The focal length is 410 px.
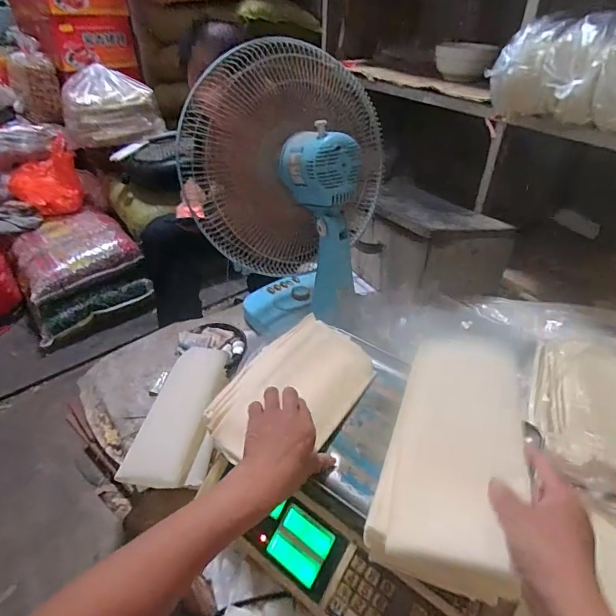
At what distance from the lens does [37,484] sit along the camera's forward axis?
1071mm

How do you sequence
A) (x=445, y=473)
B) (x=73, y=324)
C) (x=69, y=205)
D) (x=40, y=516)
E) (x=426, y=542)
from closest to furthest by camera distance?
1. (x=426, y=542)
2. (x=445, y=473)
3. (x=40, y=516)
4. (x=73, y=324)
5. (x=69, y=205)

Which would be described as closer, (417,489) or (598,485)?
(417,489)

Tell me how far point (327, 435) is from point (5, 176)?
1852mm

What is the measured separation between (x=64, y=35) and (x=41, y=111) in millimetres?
344

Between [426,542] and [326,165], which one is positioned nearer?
[426,542]

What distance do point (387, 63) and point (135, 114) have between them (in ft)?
3.241

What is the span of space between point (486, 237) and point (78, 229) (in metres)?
1.509

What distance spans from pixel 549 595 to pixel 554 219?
123.5cm

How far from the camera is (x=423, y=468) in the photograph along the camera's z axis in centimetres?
40.5

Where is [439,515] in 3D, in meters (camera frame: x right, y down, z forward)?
(0.120, 0.189, 0.373)

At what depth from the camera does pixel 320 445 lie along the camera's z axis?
1.633 ft

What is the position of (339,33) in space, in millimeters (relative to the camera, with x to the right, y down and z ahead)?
(106, -925, 1381)

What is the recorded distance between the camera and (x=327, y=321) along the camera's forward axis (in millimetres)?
772

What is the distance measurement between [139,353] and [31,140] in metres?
1.455

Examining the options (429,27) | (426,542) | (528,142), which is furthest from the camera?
(429,27)

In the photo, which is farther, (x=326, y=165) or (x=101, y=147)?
(x=101, y=147)

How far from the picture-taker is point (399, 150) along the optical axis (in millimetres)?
1288

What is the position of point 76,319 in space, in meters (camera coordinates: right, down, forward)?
(-0.858, 0.043, 1.520)

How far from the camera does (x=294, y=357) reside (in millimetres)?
578

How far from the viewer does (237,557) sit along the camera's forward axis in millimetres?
510

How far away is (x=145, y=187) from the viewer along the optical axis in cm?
161.9

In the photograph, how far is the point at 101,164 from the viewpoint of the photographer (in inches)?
66.28
